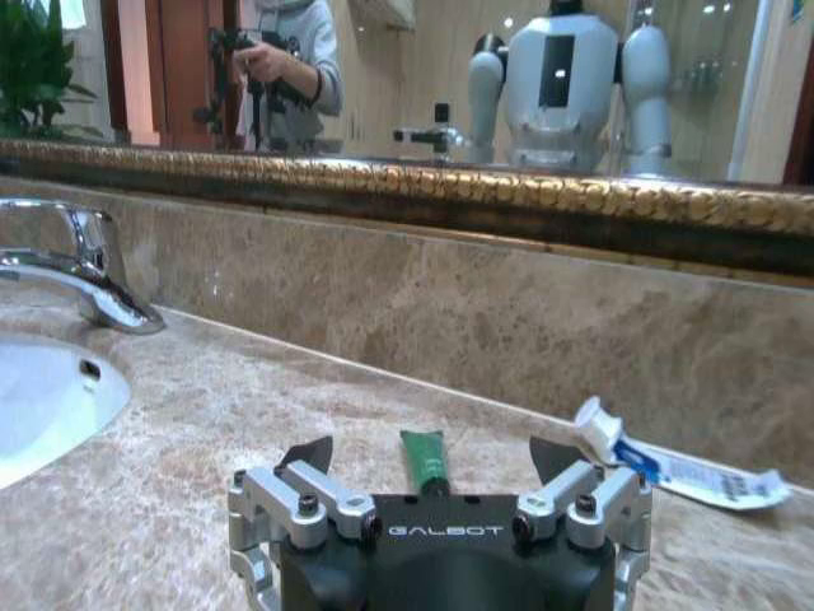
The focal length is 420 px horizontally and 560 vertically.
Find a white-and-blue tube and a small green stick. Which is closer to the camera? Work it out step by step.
White-and-blue tube: pixel (674, 463), depth ≈ 35.4 cm
Small green stick: pixel (427, 458), depth ≈ 30.9 cm
Compare the depths: 30.9 < 35.4
Closer to the camera: small green stick
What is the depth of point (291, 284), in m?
0.522
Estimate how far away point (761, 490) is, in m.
0.318
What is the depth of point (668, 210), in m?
0.338
